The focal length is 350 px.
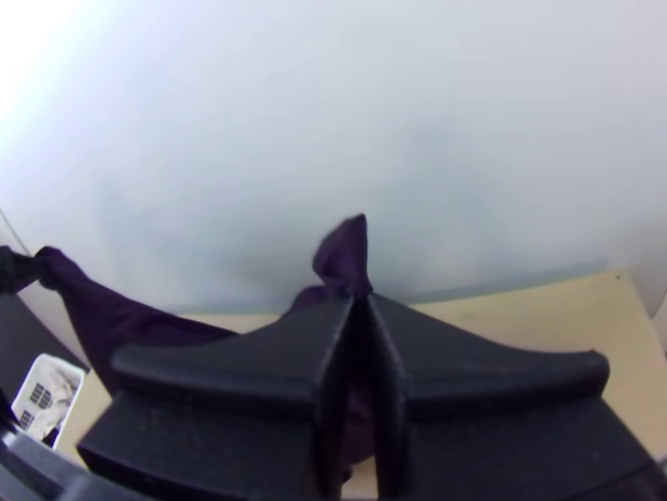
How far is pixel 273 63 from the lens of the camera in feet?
1.32

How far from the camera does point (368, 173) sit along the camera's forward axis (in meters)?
0.50

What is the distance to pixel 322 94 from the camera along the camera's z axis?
0.42m

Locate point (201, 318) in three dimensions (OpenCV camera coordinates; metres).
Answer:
(-0.308, 0.163, 0.752)

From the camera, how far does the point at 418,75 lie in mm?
389

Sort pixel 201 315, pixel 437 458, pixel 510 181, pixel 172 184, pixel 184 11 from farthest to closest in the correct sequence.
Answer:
pixel 201 315 > pixel 172 184 > pixel 510 181 > pixel 184 11 > pixel 437 458

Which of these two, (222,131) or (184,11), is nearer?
(184,11)

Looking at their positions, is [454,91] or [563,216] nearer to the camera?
[454,91]

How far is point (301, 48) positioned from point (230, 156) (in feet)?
0.66

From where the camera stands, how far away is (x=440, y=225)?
21.24 inches

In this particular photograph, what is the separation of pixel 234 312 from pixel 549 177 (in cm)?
69.4

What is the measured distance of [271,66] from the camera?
1.326 feet

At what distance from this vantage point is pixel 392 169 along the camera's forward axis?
0.49 meters

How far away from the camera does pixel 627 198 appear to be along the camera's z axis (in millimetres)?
445

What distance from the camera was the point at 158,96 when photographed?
0.44 meters

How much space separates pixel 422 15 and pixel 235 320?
0.65 meters

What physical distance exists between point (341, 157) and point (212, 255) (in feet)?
1.11

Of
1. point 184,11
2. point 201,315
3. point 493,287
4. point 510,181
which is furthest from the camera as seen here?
point 201,315

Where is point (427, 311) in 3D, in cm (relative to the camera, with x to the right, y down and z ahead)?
(16.0, 10.8, 57.4)

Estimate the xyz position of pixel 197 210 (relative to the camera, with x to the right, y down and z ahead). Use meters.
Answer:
(-0.247, -0.067, 0.586)

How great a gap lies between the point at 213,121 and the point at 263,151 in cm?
9.0

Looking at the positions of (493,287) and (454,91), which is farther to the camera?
(493,287)

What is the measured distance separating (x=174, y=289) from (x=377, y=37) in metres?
0.68
